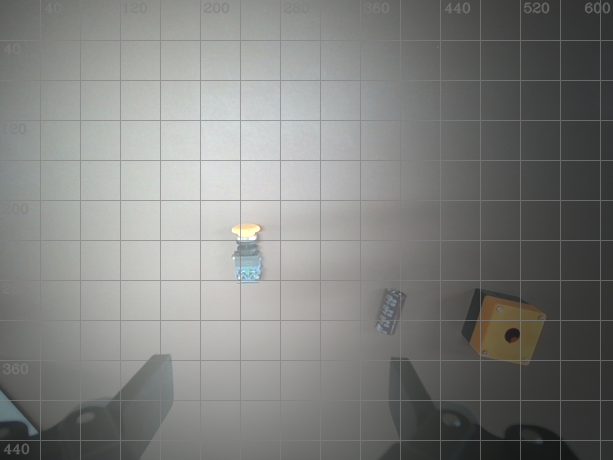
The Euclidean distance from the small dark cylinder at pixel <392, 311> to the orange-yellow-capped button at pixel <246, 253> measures 22.1 cm.
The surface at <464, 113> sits 49.7 cm from the camera.
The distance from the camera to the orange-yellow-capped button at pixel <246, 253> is 51.4 cm.
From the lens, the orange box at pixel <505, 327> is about 49.2 cm away.
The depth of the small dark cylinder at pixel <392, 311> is 52.5 cm.
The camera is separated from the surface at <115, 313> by 55.8 cm.
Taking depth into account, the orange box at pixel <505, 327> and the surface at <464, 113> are 29.2 cm apart.
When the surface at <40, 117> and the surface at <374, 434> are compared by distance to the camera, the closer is the surface at <40, 117>.
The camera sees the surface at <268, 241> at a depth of 53.4 cm.
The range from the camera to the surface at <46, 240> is 53.6 cm.
